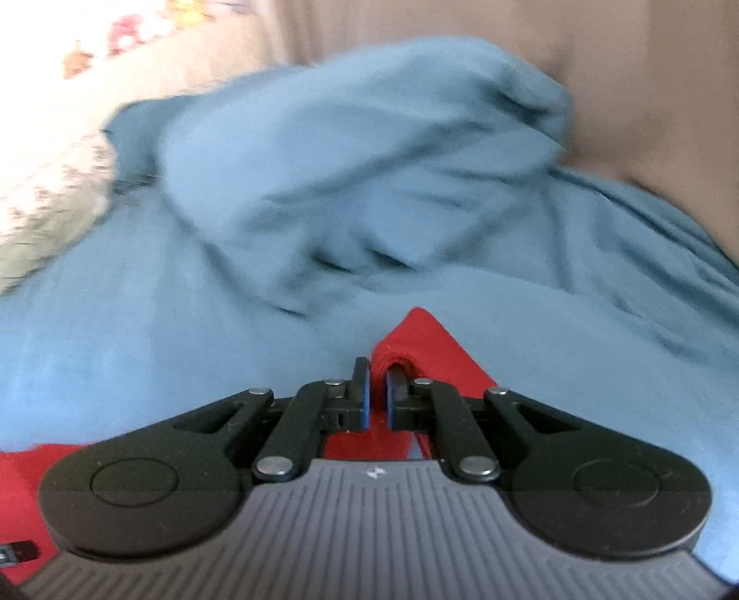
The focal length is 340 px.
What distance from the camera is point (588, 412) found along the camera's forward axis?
0.553 ft

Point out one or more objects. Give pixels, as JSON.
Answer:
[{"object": "rolled blue duvet", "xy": [360, 184]}]

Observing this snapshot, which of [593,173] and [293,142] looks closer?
[293,142]

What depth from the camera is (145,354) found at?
11.23 inches

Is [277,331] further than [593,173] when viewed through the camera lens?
No

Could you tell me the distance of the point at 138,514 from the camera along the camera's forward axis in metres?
0.04

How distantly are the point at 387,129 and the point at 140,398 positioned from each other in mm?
321

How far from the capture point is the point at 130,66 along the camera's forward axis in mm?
820

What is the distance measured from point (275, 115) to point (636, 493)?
0.32 m

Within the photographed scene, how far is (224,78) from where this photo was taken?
105.9 cm

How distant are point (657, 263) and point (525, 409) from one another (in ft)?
0.98

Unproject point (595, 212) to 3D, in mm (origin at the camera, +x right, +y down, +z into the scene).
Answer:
(249, -89, 324)

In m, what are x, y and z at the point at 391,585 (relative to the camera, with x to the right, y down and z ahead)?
(0.002, 0.039, 0.033)

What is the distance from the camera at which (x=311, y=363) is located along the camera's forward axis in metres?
0.24

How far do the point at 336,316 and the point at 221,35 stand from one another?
1372 millimetres

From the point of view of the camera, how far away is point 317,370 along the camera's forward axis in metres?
0.24

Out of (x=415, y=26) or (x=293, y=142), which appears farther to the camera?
(x=415, y=26)

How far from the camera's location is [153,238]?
1.690 feet
